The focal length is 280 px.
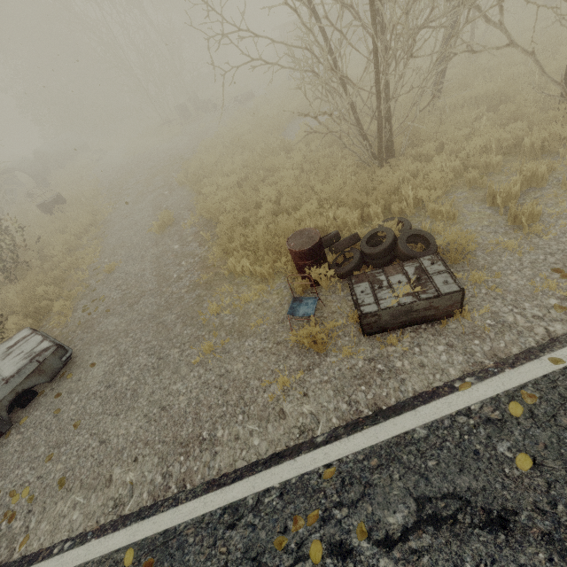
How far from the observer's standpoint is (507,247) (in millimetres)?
4312

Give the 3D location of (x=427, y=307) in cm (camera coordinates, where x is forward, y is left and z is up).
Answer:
(366, -186, -31)

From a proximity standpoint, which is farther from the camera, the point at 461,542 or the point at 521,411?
the point at 521,411

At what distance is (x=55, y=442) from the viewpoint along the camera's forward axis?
4.52 metres

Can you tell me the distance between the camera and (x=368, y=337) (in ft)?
13.2

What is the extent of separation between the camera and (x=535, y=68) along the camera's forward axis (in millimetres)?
7965

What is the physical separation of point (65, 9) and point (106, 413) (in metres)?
25.9

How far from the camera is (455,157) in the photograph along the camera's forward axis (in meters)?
6.77

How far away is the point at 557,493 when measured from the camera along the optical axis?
2.28 m

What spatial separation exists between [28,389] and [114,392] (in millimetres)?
2109

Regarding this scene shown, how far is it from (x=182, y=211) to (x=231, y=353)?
7.09 meters

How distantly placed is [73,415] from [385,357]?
16.9 ft

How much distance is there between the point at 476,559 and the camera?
217 centimetres

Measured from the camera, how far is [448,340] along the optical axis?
142 inches

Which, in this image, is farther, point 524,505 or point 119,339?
point 119,339

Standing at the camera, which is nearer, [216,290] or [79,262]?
[216,290]

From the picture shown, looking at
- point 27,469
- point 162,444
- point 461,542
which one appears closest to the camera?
point 461,542

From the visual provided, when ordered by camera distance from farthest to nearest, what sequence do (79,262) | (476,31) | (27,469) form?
(476,31)
(79,262)
(27,469)

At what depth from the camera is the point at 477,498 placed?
2408 millimetres

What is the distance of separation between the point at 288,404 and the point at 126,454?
7.95 ft

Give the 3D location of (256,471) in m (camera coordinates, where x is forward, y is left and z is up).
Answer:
(3.16, 0.30, -2.10)

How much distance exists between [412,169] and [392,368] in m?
4.88
